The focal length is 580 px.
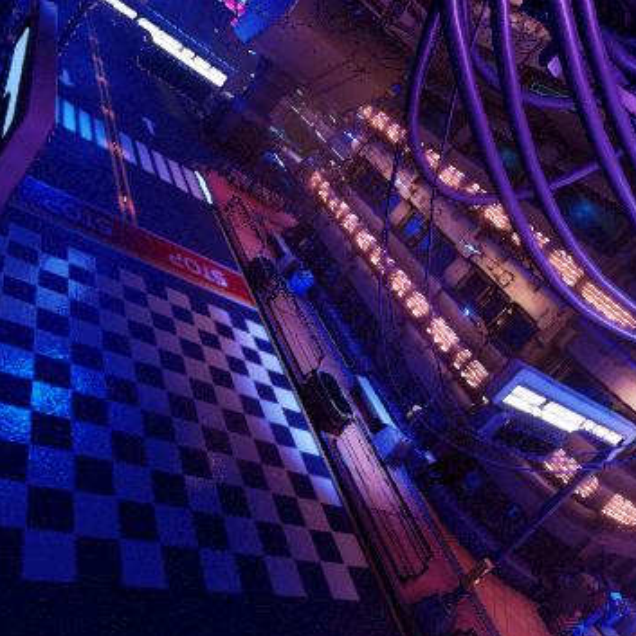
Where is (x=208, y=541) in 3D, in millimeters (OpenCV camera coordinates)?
(-2382, 4693, 13357)

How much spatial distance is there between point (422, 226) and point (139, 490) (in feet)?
57.7

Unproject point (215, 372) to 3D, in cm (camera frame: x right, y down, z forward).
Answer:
(-324, 157, 1862)

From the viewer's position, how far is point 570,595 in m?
19.7

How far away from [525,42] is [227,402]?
19712 millimetres

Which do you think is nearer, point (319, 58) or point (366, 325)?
point (366, 325)

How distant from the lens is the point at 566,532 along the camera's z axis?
1959 cm

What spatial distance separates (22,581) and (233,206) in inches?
901

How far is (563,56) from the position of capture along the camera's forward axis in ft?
11.8

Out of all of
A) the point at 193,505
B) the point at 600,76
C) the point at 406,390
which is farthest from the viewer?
the point at 406,390

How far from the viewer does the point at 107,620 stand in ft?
34.7

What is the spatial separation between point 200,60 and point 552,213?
658 inches

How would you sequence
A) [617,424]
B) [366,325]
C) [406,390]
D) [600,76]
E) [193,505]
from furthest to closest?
[366,325], [406,390], [193,505], [617,424], [600,76]

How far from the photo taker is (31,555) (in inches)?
412

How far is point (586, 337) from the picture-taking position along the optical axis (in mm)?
18746

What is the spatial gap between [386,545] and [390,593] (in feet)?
4.77

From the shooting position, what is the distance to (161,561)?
39.9 ft

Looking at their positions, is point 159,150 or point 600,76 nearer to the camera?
point 600,76

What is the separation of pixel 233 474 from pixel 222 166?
28.3m

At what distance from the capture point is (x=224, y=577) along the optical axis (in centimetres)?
1294

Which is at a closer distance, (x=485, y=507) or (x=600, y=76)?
(x=600, y=76)

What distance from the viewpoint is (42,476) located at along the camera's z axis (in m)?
11.7

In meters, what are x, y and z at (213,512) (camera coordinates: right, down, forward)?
(-2.41, 4.34, 14.10)
